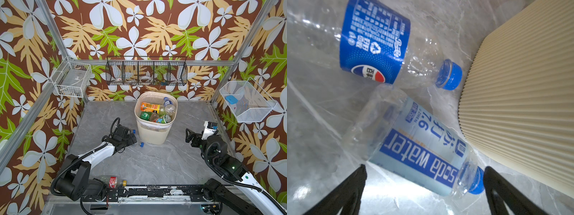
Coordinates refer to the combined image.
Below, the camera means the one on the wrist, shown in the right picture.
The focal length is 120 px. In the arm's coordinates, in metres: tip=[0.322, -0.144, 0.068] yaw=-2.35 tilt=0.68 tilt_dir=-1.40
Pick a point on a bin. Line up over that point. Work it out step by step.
Bin: at (532, 93)
Spot straight below the gripper: (423, 175)
Offset right in the image ~ 0.080 m
Offset up in the image ~ 0.059 m
Image right, in the arm's axes = (cos(yaw), sin(yaw)) = (cos(-2.35), sin(-2.35)) = (-0.703, -0.711)
Image up, in the arm's axes = (-sin(yaw), cos(yaw)) = (0.711, -0.703)
Move = offset right * image right + offset up * image up = 0.080 * (-0.703, -0.711) + 0.059 * (0.711, -0.703) = (-0.014, -0.098) m
Target = tip + move = (0.322, -0.144) + (-0.014, -0.098) = (0.308, -0.242) m
Length of the move = sqrt((-0.014)**2 + (-0.098)**2) = 0.099 m
Lined up already (within 0.02 m)? 0.099 >= 0.02, so no
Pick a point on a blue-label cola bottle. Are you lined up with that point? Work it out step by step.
Blue-label cola bottle: at (375, 42)
Spot straight below the gripper: (423, 175)
Offset right in the image ~ -0.036 m
Offset up in the image ~ 0.091 m
Image right, in the arm's axes = (cos(yaw), sin(yaw)) = (cos(-2.35), sin(-2.35)) = (-0.703, -0.711)
Image up, in the arm's axes = (-sin(yaw), cos(yaw)) = (0.711, -0.703)
Move = offset right * image right + offset up * image up = -0.036 * (-0.703, -0.711) + 0.091 * (0.711, -0.703) = (0.090, -0.038) m
Target = tip + move = (0.322, -0.144) + (0.090, -0.038) = (0.412, -0.182) m
Length of the move = sqrt(0.090**2 + (-0.038)**2) = 0.098 m
Lined up (within 0.02 m)? 0.098 >= 0.02, so no
